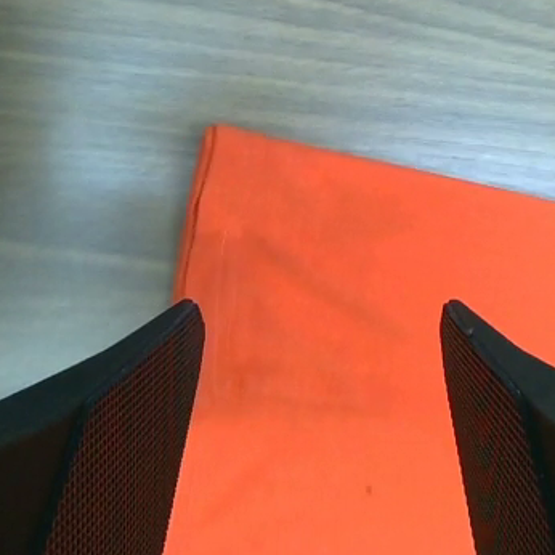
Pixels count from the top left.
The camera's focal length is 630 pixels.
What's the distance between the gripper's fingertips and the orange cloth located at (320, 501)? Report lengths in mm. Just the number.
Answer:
138
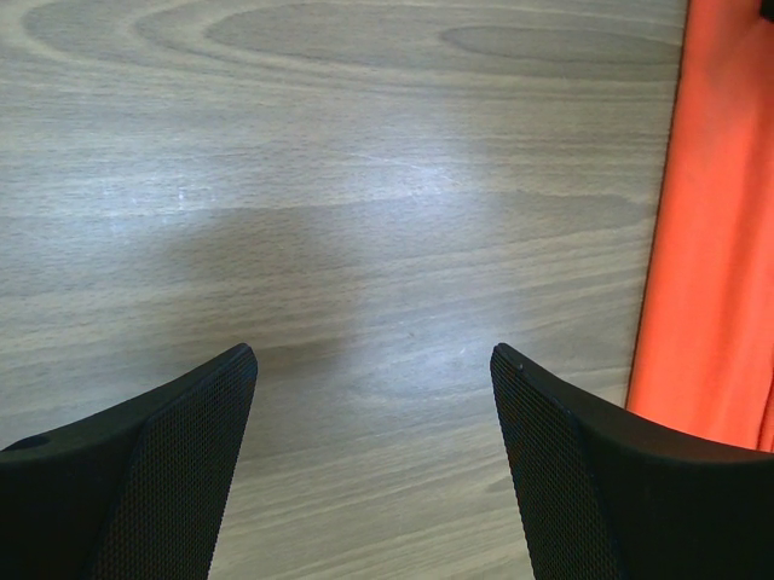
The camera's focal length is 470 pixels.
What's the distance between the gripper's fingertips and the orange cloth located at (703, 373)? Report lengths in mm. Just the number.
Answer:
230
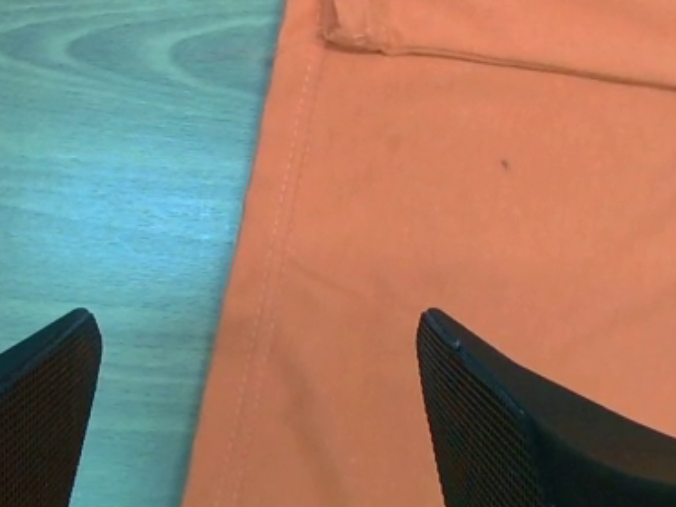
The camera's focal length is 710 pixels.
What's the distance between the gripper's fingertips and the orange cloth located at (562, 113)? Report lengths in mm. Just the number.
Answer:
163
